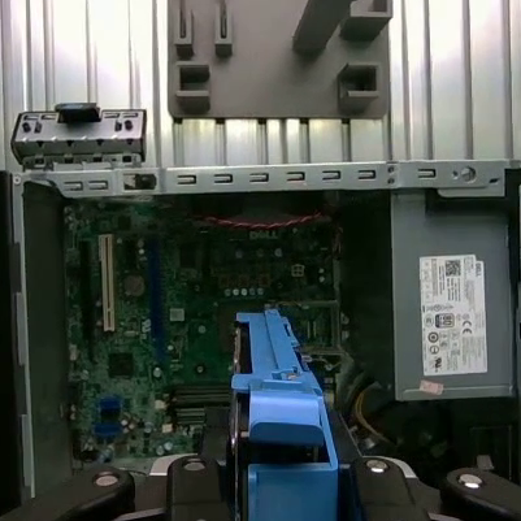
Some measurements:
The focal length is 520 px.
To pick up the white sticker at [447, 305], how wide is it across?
Around 42 mm, I'd say.
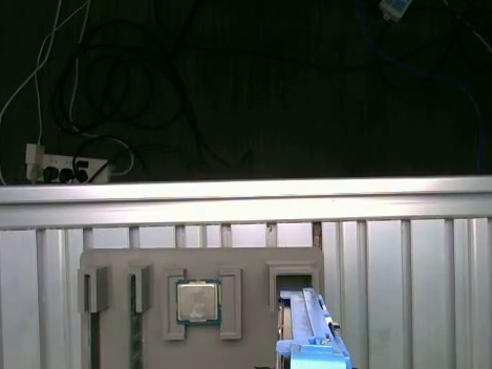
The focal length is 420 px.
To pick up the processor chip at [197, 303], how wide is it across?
Around 36 mm, I'd say.
